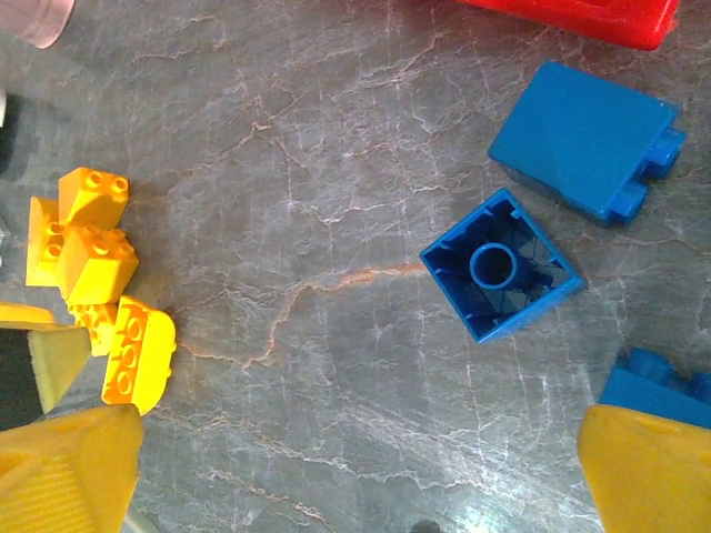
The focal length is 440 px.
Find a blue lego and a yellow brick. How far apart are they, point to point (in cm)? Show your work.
Blue lego: pixel (583, 138), depth ≈ 12.0 cm
Yellow brick: pixel (92, 194), depth ≈ 27.7 cm
Difference in the image plane ≈ 23.4 cm
Depth difference = 27.7 − 12.0 = 15.7 cm
Distance = √(difference in the image plane² + depth difference²) = √(23.4² + 15.7²) = 28.2 cm
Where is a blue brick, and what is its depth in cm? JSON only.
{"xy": [642, 383], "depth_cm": 10.8}
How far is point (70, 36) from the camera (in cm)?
36.5
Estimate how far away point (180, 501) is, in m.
0.245
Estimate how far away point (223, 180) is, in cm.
24.6
